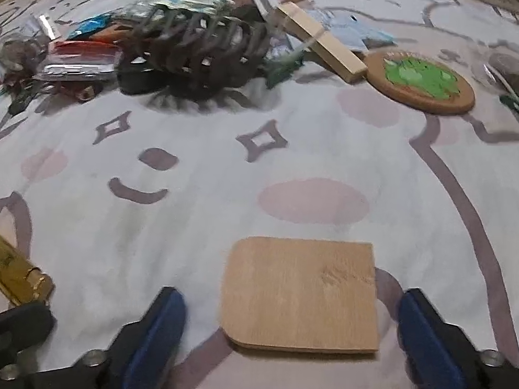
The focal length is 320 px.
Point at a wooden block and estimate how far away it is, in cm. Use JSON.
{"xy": [291, 294], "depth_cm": 10.7}
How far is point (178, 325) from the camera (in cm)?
9.9
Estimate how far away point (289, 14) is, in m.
0.23
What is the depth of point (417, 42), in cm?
29.3
